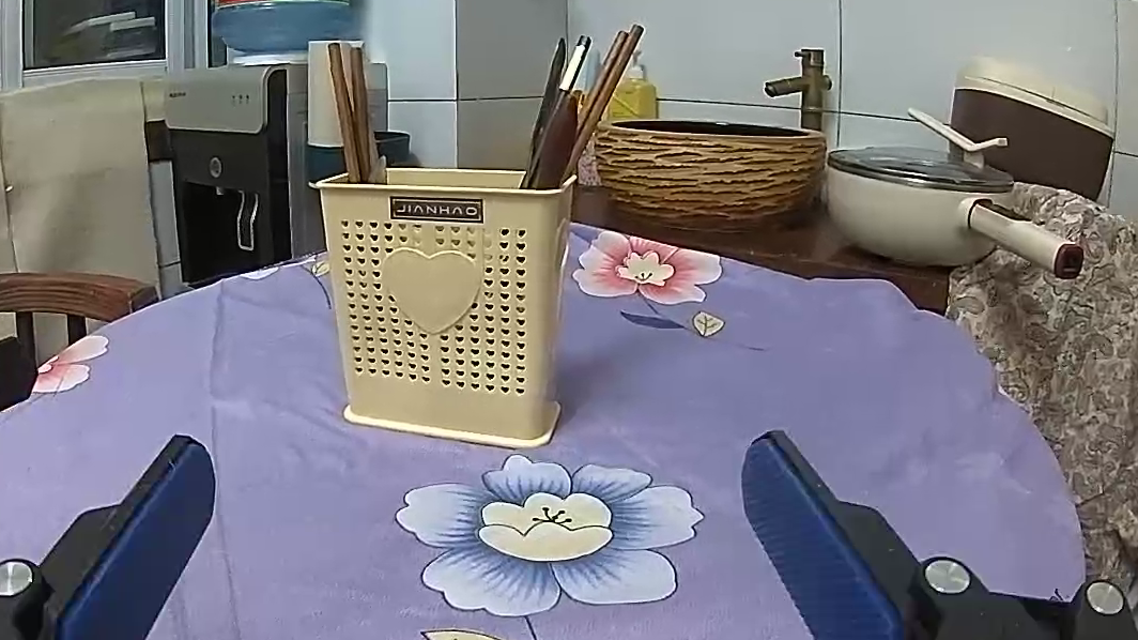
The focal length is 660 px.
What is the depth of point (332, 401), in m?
0.438
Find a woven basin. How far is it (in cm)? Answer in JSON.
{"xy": [669, 171], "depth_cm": 89.6}
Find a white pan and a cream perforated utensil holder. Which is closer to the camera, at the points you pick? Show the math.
White pan: at (906, 206), depth ≈ 67.9 cm
Cream perforated utensil holder: at (449, 263), depth ≈ 36.2 cm
Compare the depths: 36.2 < 67.9
Closer to the camera: cream perforated utensil holder
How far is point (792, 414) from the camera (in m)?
0.384
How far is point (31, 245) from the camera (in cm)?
96.8
